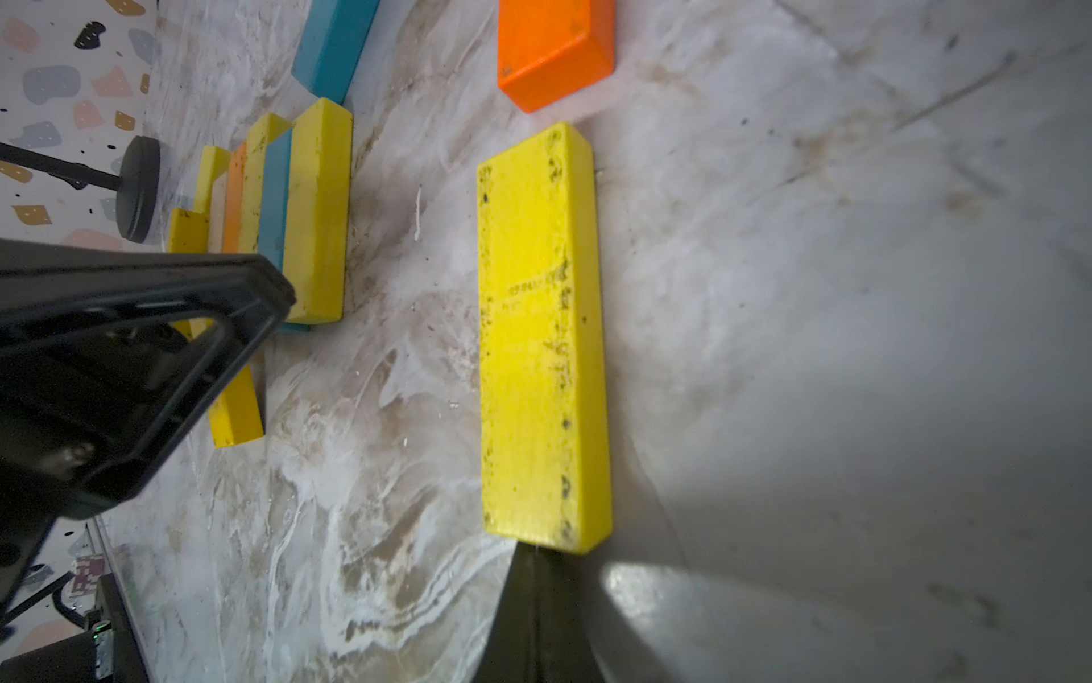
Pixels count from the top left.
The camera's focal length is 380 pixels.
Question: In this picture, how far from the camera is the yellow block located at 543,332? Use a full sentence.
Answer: Looking through the camera, the yellow block located at 543,332 is about 8.6 cm away.

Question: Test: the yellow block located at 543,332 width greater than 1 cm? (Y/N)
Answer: Y

